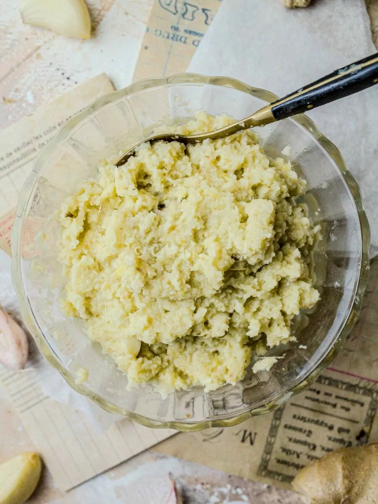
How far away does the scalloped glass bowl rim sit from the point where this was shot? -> 28.2 cm.
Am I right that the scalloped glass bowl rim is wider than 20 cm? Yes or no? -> No.
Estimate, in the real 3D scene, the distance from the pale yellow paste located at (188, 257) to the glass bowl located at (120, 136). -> 7.1 cm.
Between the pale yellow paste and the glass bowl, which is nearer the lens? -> The pale yellow paste.
